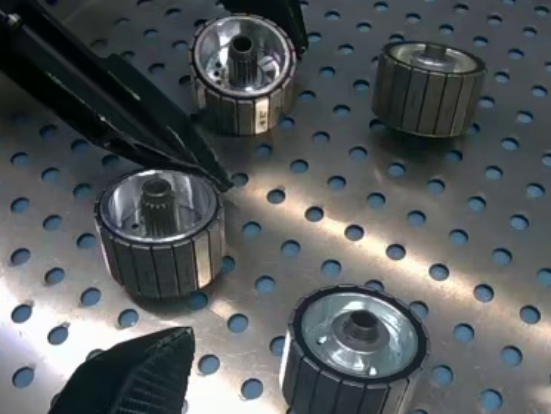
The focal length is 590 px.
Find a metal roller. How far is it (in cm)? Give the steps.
Location: (429, 83)
Endpoints: (375, 82), (479, 96)
Apparent size = √((479 - 375)² + (96 - 82)²) = 105 px
Real size ≈ 4.2 cm
Distance from the camera = focal length × real size / apparent size = 590 × 4.2 / 105 = 23.6 cm
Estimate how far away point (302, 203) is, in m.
0.236
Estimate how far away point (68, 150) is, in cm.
24.4
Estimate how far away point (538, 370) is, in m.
0.199
